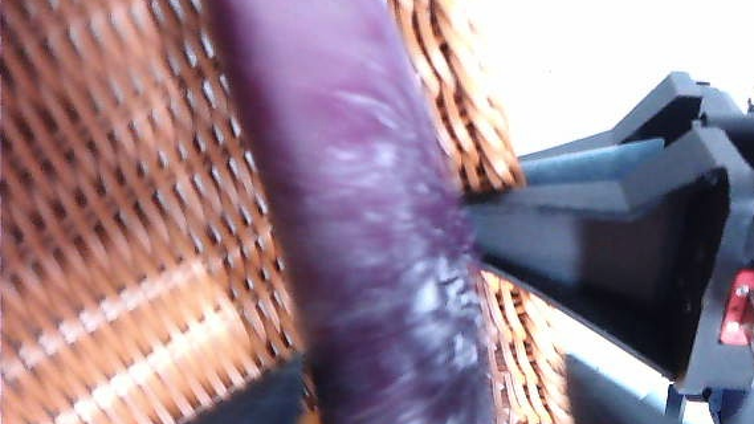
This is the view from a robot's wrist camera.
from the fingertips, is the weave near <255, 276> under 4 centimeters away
no
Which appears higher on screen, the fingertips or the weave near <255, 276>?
the weave near <255, 276>
